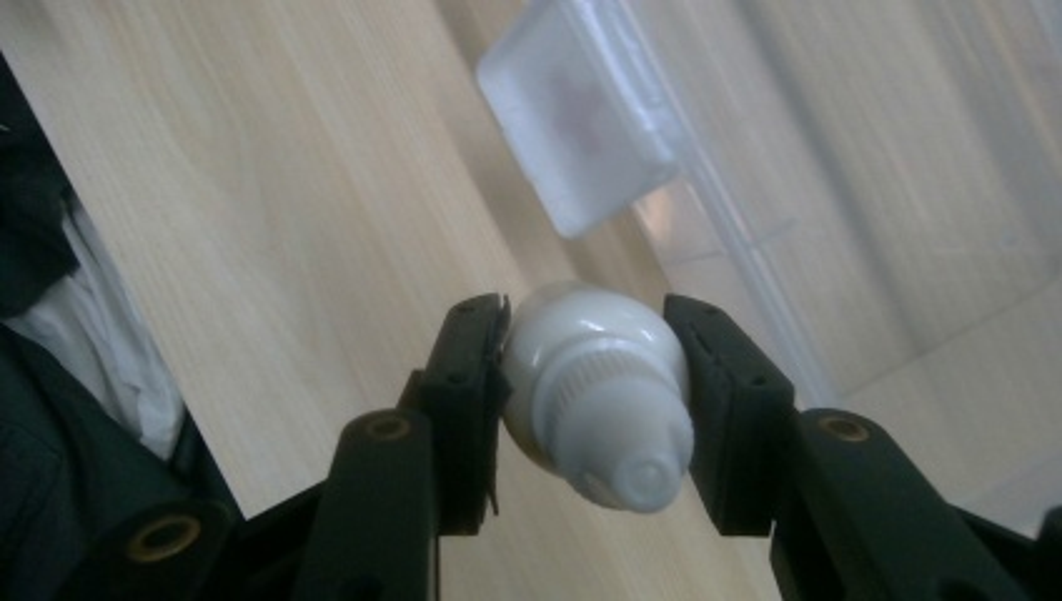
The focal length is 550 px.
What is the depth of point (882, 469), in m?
0.061
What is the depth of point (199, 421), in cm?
23.9
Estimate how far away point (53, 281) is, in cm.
30.5
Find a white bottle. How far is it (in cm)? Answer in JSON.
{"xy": [599, 424], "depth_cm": 7.1}
